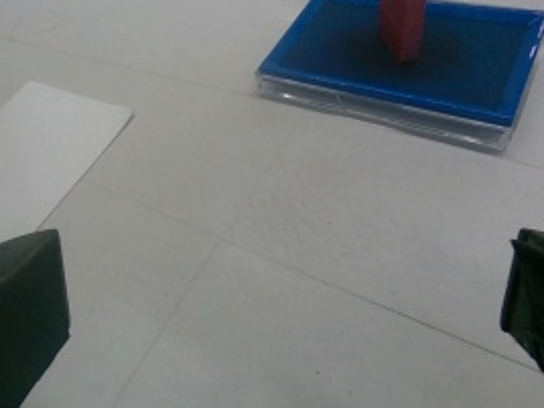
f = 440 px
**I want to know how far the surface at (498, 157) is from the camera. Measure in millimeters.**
About 217 millimeters.

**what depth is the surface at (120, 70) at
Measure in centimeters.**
It's roughly 30.6 centimeters from the lens.

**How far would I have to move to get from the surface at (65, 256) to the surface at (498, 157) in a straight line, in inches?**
Looks like 8.6 inches.

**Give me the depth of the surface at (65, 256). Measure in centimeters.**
Depth: 22.0 centimeters.

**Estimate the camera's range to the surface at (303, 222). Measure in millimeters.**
It's about 211 millimeters away.

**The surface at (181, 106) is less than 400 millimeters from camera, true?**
yes

